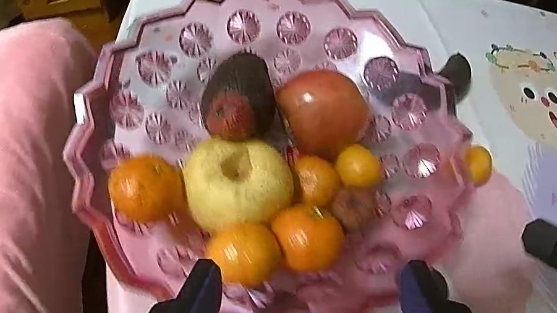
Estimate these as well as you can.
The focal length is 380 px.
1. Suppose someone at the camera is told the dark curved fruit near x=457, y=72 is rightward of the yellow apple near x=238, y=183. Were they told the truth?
yes
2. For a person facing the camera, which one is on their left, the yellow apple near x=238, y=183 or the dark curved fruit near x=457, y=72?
the dark curved fruit
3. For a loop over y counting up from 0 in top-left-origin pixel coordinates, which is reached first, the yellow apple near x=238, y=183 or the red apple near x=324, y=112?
the red apple
